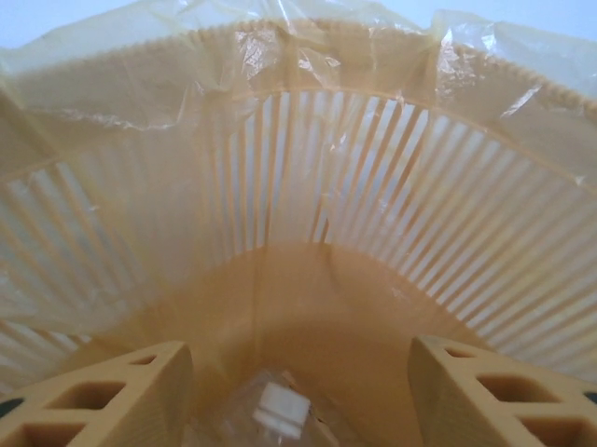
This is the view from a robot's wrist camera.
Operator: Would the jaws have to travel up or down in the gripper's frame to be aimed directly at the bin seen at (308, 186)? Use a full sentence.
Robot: In the gripper frame, pointing straight at the bin seen at (308, 186) requires the gripper to move up.
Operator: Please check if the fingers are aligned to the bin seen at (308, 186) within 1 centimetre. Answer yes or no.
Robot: no
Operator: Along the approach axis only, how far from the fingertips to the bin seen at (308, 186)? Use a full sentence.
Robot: The approach depth from the fingertips to the bin seen at (308, 186) is about 68 millimetres.
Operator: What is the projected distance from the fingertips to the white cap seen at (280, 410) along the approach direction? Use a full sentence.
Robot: The along-axis distance from the fingertips to the white cap seen at (280, 410) works out to 104 millimetres.
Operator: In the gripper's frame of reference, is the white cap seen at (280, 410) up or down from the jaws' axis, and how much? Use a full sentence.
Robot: The TCP, moving up or down in the gripper frame to center on the white cap seen at (280, 410), needs to go 164 millimetres down.
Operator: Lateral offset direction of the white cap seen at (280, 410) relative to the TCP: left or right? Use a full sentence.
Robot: With the gripper as reference, the white cap seen at (280, 410) sits to the left.
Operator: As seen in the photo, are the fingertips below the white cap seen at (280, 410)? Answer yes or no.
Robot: No.
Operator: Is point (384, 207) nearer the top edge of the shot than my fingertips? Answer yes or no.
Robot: Yes.
